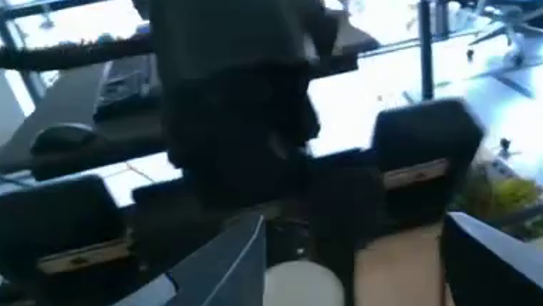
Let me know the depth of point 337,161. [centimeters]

18.0 centimeters

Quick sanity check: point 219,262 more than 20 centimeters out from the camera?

no

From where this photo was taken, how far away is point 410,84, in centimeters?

296.9 centimeters

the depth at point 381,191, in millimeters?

179 millimeters

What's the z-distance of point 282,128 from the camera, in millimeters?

181 millimeters

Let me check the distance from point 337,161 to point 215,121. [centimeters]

5.0 centimeters

